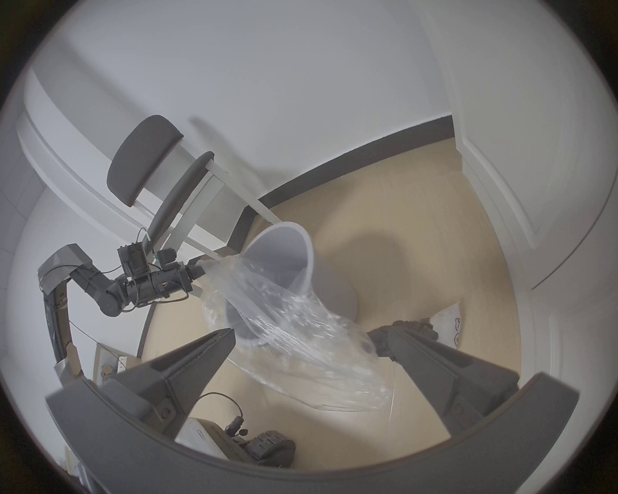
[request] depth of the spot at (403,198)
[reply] 465 millimeters
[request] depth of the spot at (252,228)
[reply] 997 millimeters
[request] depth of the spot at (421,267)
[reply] 346 millimeters
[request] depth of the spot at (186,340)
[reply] 817 millimeters
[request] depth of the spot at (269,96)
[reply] 459 millimeters
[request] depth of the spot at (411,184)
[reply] 468 millimeters
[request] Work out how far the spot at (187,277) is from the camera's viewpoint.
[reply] 297 millimeters
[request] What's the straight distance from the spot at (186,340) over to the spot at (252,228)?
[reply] 844 millimeters
